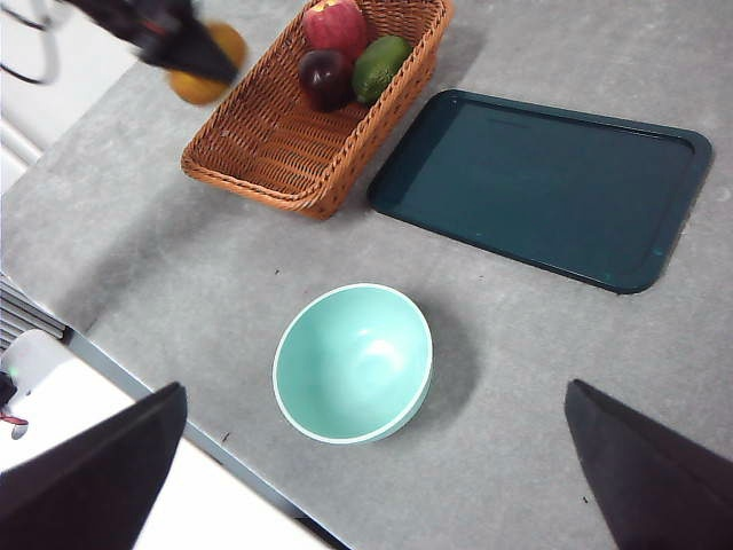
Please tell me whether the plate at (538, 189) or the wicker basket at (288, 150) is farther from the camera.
the wicker basket
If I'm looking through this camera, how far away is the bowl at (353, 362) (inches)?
16.6 in
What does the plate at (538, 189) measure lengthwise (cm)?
26.8 cm
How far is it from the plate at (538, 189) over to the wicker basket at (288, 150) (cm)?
27.7 cm
